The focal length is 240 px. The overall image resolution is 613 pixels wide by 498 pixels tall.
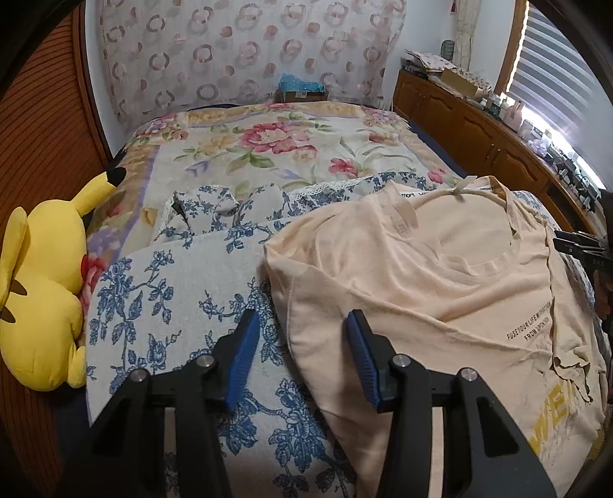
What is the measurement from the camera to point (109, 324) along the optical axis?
109 millimetres

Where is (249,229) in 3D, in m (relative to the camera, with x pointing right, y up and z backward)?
(-0.039, 0.018, -0.164)

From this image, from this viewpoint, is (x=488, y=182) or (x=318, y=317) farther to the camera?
(x=488, y=182)

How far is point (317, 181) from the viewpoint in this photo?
64.3 centimetres

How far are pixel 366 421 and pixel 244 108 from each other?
3.869ft

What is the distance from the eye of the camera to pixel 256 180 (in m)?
0.626

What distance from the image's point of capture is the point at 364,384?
0.251ft

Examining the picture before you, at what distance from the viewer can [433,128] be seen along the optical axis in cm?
140.1

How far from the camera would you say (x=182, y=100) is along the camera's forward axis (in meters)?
1.274

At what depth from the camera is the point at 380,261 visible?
0.144m

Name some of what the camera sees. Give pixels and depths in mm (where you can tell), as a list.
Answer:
- flowered blanket (268, 149): 740 mm
- cluttered wooden cabinet (479, 130): 1020 mm
- cream T-shirt (421, 287): 137 mm
- slatted wooden door (38, 134)
- yellow plush toy (38, 298)

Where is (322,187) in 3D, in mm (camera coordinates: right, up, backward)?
(48, 177, -602)

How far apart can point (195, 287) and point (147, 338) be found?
4.5cm

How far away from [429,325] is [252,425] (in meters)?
0.110

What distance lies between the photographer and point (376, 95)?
1.614 metres

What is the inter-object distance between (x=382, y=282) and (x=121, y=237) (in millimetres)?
505

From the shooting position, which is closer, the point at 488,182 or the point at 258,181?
the point at 488,182

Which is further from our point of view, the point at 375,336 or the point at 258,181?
the point at 258,181
